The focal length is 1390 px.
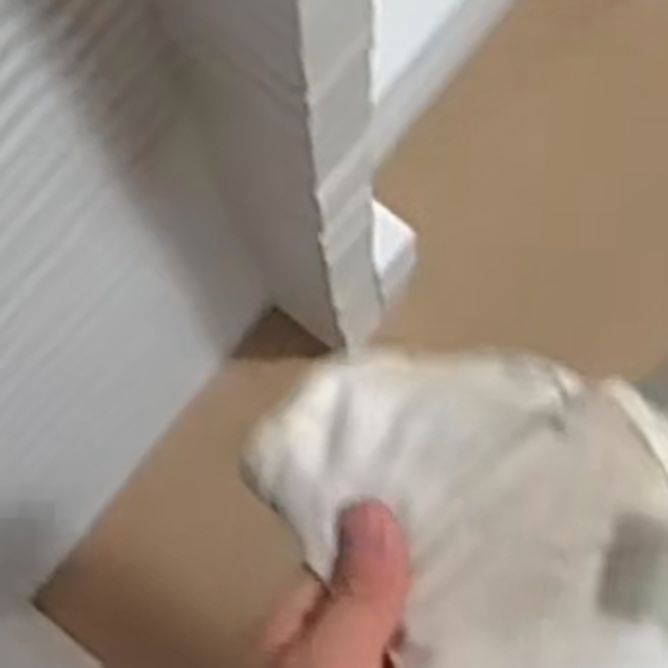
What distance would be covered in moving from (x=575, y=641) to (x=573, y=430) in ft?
0.21

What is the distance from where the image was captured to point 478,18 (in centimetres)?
124.5

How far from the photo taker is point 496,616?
1.343ft

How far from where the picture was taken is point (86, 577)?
3.979ft

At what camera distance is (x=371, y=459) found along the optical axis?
418 mm

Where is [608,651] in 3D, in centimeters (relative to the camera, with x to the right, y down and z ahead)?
(8.3, 9.6, 41.9)

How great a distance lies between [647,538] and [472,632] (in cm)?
6.3

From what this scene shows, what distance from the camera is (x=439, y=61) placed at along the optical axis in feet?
4.06

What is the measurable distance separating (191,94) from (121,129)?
0.158 ft

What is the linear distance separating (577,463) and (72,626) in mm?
881

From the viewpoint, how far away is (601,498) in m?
0.42

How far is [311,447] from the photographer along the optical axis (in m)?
0.43

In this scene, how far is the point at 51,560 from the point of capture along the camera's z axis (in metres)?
1.20

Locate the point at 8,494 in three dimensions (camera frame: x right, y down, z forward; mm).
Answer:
(-256, 126, 1074)

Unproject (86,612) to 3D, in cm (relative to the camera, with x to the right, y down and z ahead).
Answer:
(-22.1, 24.9, 121.4)

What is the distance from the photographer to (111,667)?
1222 mm
